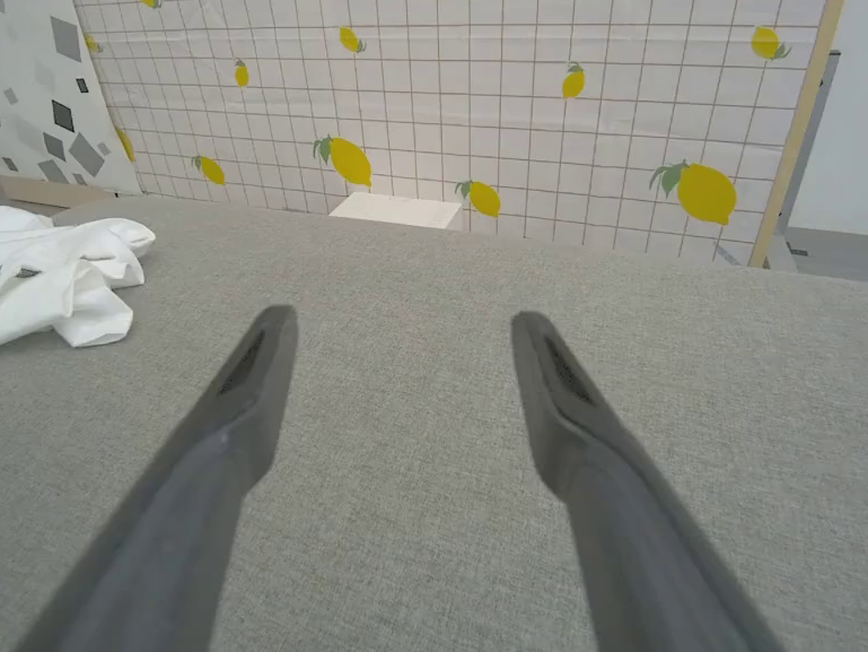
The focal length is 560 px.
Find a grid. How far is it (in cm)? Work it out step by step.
Location: (455, 114)
Edge pixels: (97, 64), (805, 64)
Apparent span = 805 - 97 = 708 px
Physical span ≈ 123.9 cm
Distance from the camera = focal length · physical span / apparent span = 560 · 123.9 / 708 = 98.0 cm
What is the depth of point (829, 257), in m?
0.960
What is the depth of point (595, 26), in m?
0.765
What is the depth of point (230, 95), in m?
1.077
